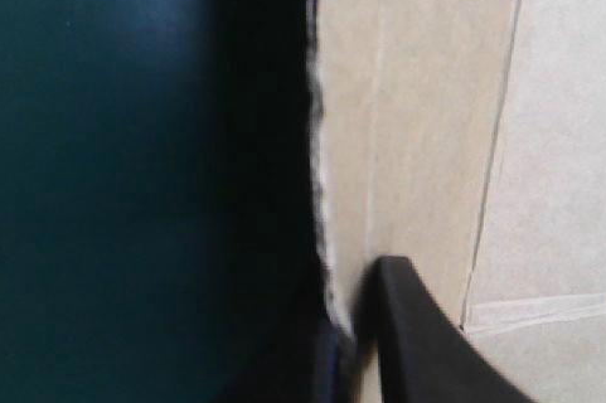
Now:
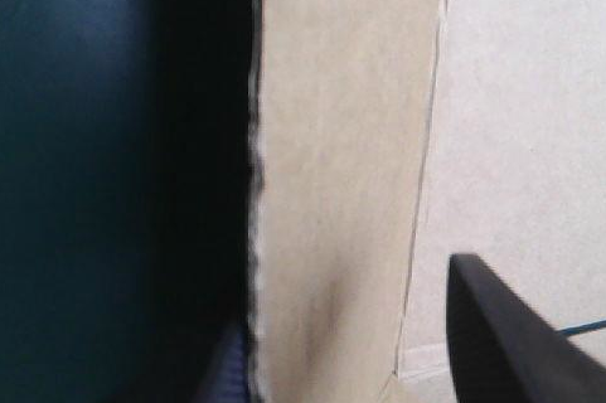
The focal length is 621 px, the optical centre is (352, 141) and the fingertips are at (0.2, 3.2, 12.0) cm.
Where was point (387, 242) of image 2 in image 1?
[454, 192]
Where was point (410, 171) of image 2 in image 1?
[482, 122]
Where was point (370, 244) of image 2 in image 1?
[433, 190]
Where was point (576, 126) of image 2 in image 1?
out of view
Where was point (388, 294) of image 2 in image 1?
[455, 245]
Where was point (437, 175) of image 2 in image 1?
[513, 128]
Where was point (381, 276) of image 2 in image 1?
[446, 226]
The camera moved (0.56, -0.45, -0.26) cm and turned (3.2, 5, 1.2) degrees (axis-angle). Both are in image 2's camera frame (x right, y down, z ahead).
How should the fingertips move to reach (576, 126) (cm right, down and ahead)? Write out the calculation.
Same point in image 1: out of view, so can't triangulate
Estimated depth ≈ 21.2 cm
Right of the camera = (x − centre x) × depth ÷ focal length = (576 − 352) × 21.2 ÷ 621 = 7.6 cm
Down from the camera = (y − centre y) × depth ÷ focal length = (126 − 141) × 21.2 ÷ 621 = -0.5 cm
Offset = (right, down, depth) − fingertips = (7.6, -0.5, 21.2) − (0.2, 3.2, 12.0) = (7.4, -3.7, 9.2) cm
Between the fingers? no
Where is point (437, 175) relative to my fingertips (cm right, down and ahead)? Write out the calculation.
Same point in image 1: (513, 128)
Lens distortion: small
Without the rotation = (513, 128) rotated by (-3.2, -5, -1.2) degrees = (456, 160)
Parallax in x = 456 − 437 = 19 px
Pixels from centre = 456 − 352 = 104 px
Depth = (focal length × move right − pixels from centre × move ahead) ÷ parallax = (621 × 0.56 − 104 × (-0.26)) ÷ 19 = (347.76 − (-27.04)) ÷ 19 = 374.8 ÷ 19 = 19.7 cm
Right of the camera = (x − centre x) × depth ÷ focal length = (437 − 352) × 19.7 ÷ 621 = 2.7 cm
Down from the camera = (y − centre y) × depth ÷ focal length = (175 − 141) × 19.7 ÷ 621 = 1.1 cm
Offset = (right, down, depth) − fingertips = (2.7, 1.1, 19.7) − (0.2, 3.2, 12.0) = (2.5, -2.1, 7.7) cm
Between the fingers? no
